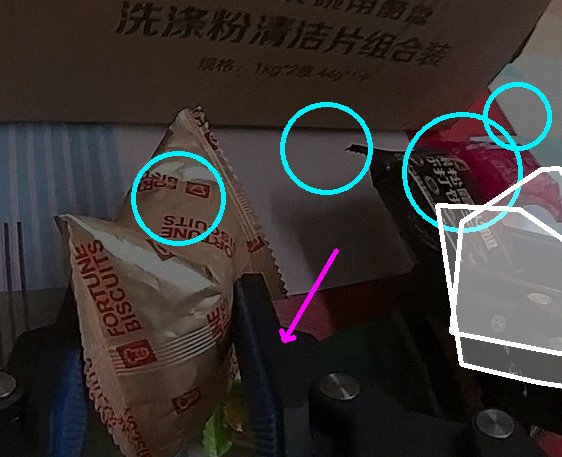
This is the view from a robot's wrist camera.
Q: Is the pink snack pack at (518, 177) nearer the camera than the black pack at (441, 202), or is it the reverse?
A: Looks like the black pack.
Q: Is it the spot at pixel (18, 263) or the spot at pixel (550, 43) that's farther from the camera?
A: Looks like the spot at pixel (550, 43).
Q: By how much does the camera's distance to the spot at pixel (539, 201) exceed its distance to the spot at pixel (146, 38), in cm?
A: The spot at pixel (539, 201) is farther by 8.1 centimetres.
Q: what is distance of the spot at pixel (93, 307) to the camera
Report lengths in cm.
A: Estimated at 9.5 centimetres.
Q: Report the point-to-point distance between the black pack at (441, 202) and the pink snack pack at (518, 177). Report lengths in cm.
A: 7.2 centimetres or so.
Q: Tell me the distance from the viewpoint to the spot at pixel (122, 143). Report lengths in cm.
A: About 19.0 centimetres.
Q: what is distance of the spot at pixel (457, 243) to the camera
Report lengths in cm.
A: 17.4 centimetres.
